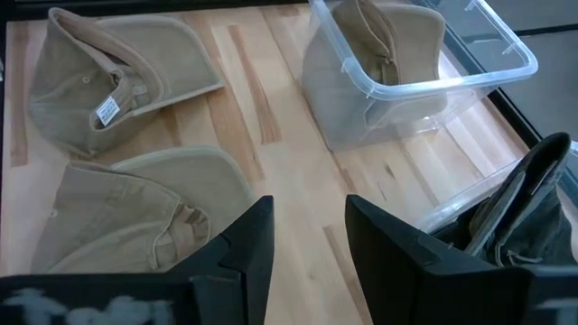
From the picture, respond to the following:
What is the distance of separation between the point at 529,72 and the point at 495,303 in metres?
0.410

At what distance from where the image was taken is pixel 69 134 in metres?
0.341

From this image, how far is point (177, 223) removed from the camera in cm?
31.5

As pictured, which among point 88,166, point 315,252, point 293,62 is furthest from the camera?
point 293,62

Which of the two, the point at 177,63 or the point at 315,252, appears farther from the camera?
the point at 177,63

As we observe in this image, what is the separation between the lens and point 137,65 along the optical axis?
39.9 cm

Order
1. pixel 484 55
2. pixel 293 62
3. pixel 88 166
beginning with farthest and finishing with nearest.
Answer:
pixel 293 62
pixel 484 55
pixel 88 166

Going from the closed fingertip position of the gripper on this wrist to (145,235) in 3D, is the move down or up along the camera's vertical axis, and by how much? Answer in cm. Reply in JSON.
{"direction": "down", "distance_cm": 5.5}

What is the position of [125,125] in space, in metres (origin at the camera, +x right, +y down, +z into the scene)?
(-0.182, -0.043, 0.328)

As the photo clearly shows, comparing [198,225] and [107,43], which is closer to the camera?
[198,225]

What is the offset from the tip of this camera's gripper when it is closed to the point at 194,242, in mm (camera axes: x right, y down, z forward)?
(-110, 67, 207)

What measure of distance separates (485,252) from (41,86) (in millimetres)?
507

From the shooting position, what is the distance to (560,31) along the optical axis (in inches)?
99.11

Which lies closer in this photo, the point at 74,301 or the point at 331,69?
the point at 74,301

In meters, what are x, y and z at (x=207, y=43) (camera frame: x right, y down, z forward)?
(-0.127, -0.188, 0.462)

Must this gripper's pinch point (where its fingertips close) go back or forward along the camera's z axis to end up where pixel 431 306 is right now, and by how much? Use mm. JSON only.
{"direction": "back", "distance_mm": 53}

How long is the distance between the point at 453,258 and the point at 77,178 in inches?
12.75

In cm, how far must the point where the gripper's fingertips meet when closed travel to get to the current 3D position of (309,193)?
26.7

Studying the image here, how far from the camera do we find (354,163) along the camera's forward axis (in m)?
0.411

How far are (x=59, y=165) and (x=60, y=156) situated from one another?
0.012m

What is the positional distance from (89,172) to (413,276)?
31.0 centimetres

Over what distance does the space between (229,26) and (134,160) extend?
0.985 feet

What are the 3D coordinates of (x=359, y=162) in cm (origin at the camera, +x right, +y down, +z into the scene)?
(10.1, 0.0, 41.4)

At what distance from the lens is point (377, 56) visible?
1.311ft

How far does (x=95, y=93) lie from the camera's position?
0.368 m

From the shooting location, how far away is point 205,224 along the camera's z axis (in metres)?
0.324

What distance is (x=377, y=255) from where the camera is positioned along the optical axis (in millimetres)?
79
